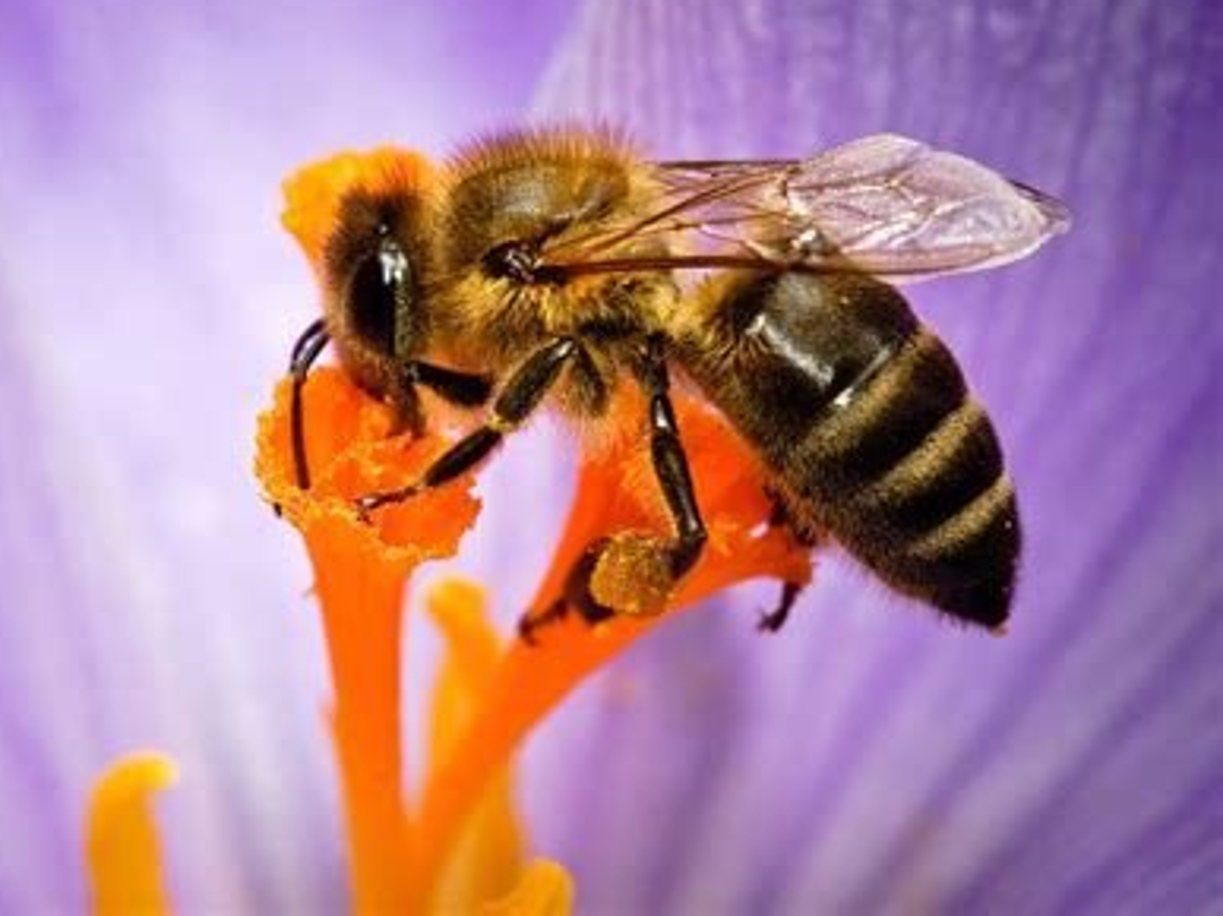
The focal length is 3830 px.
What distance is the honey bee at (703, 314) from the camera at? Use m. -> around 0.066 metres
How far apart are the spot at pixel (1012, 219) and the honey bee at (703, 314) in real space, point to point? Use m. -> around 0.006 metres
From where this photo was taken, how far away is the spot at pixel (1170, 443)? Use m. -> around 0.075 metres
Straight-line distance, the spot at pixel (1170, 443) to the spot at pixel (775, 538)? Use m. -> around 0.010 metres
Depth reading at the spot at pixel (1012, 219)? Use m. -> around 0.064 metres
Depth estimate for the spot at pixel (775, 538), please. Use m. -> around 0.069 metres
